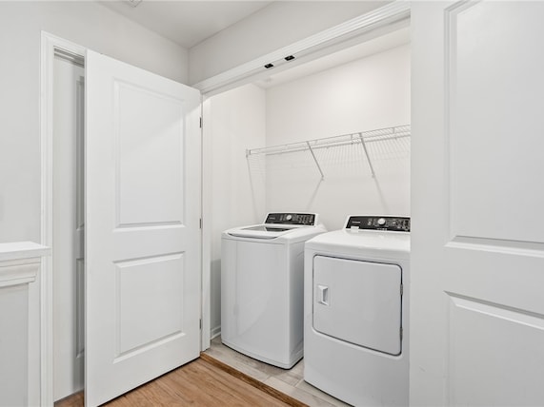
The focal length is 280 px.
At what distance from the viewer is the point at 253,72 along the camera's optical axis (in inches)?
76.4

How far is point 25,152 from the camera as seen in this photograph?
1466 millimetres

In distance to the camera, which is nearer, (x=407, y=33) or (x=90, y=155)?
(x=90, y=155)

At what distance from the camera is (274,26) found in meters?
1.82

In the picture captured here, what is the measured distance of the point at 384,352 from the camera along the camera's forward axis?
5.06 ft

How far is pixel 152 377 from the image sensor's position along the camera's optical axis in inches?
73.1

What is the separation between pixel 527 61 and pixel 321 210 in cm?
198

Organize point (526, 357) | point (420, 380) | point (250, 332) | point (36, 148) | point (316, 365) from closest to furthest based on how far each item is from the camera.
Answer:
point (526, 357) → point (420, 380) → point (36, 148) → point (316, 365) → point (250, 332)

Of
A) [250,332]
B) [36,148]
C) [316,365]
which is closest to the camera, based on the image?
[36,148]

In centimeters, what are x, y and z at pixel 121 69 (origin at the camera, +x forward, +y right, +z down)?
(172, -92, -82)

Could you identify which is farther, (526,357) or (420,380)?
(420,380)

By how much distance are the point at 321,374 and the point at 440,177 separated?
1405mm

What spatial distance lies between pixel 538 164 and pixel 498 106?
0.21 m

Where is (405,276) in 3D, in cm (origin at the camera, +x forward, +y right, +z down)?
(150, 70, 38)

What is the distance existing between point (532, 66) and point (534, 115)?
14 centimetres

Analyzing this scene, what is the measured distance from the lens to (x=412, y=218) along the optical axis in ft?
3.63

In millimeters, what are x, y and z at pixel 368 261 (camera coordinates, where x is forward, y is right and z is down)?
(1600, 537, 328)

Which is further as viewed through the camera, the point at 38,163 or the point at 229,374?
the point at 229,374

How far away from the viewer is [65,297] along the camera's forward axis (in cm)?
165

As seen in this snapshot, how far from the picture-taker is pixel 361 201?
251 cm

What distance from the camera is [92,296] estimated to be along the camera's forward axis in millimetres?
1599

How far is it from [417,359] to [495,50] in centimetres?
108

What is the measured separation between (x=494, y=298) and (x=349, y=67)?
2.28 meters
